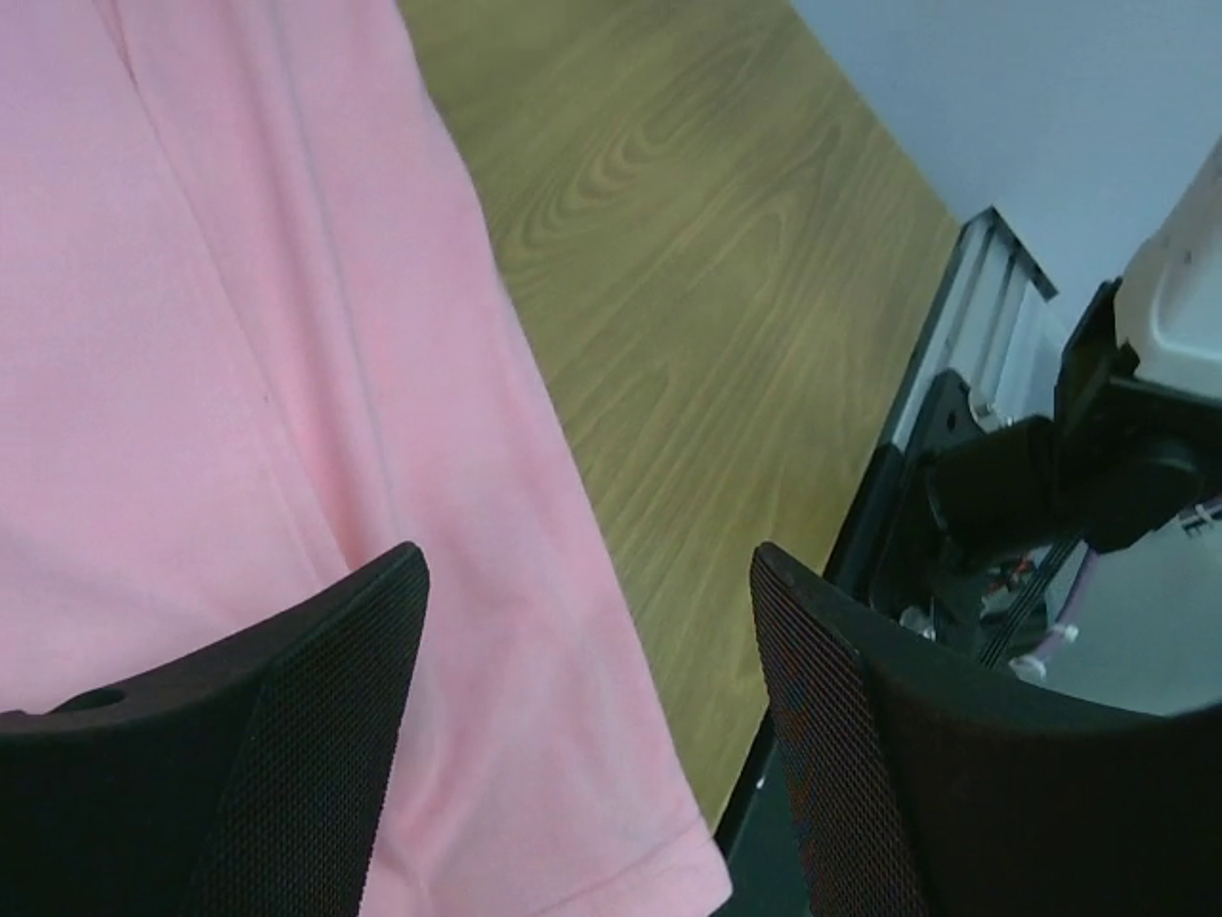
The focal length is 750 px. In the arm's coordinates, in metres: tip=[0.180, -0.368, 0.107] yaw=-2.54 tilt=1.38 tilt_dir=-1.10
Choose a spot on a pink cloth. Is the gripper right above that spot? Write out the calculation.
Pink cloth: pixel (270, 381)
Going straight down, the gripper lands at: (429, 645)
Gap right in the image: about -0.056 m
Gap up in the image: about 0.068 m
Image right, in the arm's axes = (cos(yaw), sin(yaw)) = (cos(-2.54), sin(-2.54)) = (-0.824, -0.566)
Image up, in the arm's axes = (-sin(yaw), cos(yaw)) = (0.566, -0.824)
Move = gap right * image right + gap up * image up = -0.056 * (-0.824, -0.566) + 0.068 * (0.566, -0.824) = (0.085, -0.024) m
Target = tip + move = (0.180, -0.368) + (0.085, -0.024) = (0.265, -0.392) m
Distance to move = sqrt(0.085^2 + (-0.024)^2) = 0.088 m
Lined up (within 0.02 m)? 0.088 >= 0.02, so no
